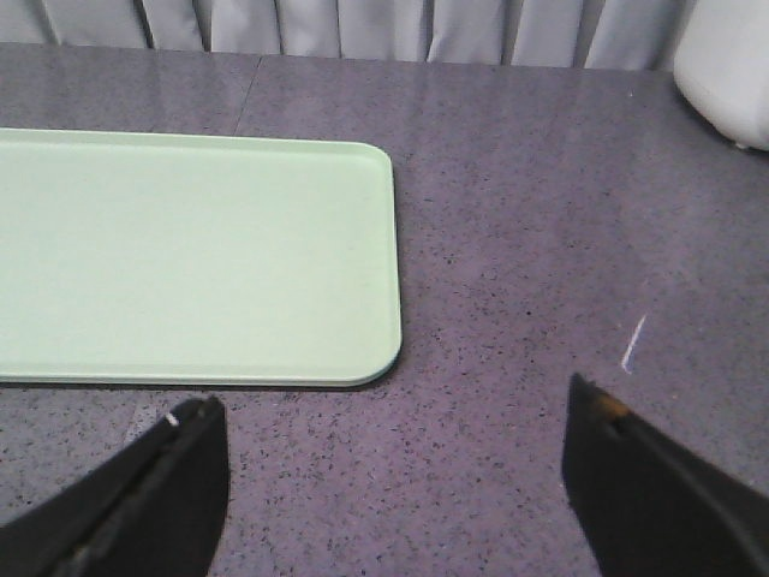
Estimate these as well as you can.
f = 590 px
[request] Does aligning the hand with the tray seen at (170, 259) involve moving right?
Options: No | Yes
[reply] No
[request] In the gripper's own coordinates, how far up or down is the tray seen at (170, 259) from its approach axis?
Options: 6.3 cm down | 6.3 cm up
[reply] 6.3 cm down
